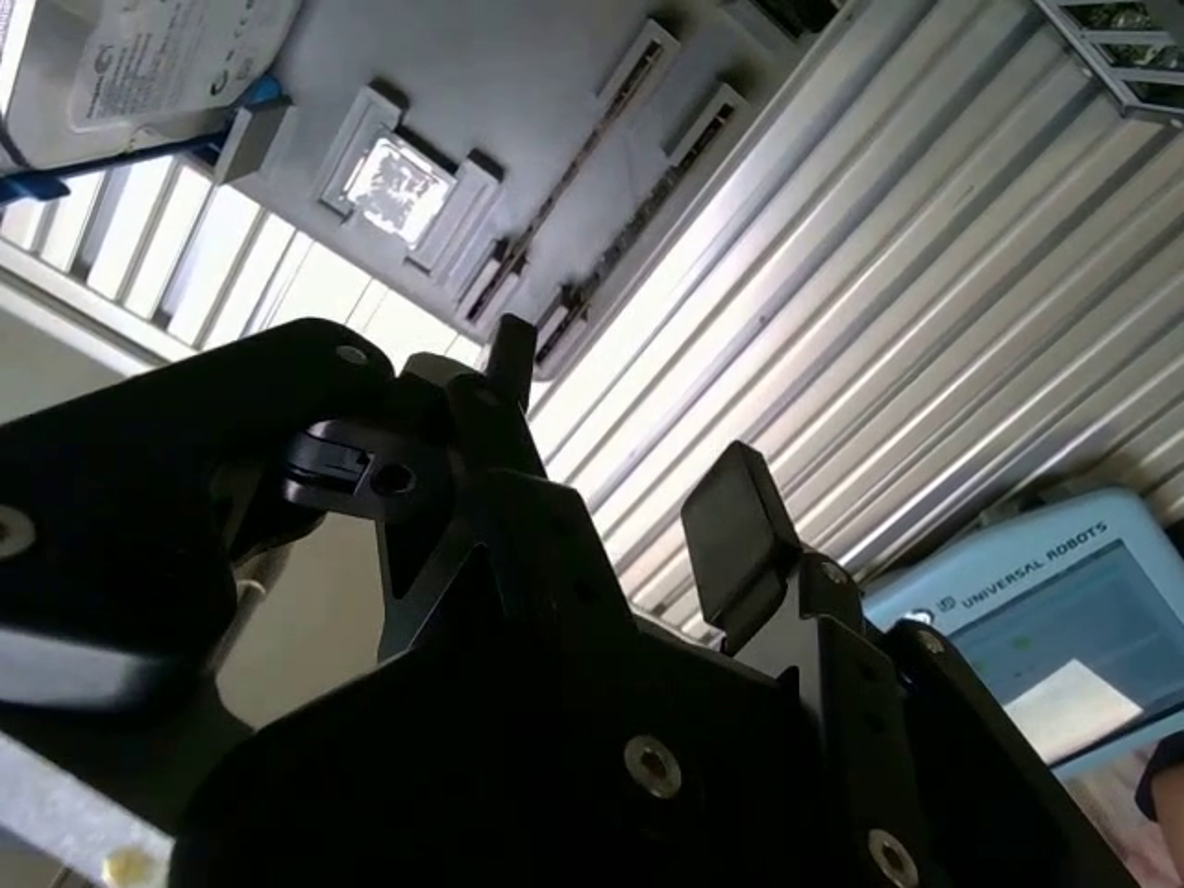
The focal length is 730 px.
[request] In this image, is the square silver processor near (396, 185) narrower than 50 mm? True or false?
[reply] True
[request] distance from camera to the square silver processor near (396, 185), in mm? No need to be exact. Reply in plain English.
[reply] The camera is separated from the square silver processor near (396, 185) by 306 mm.
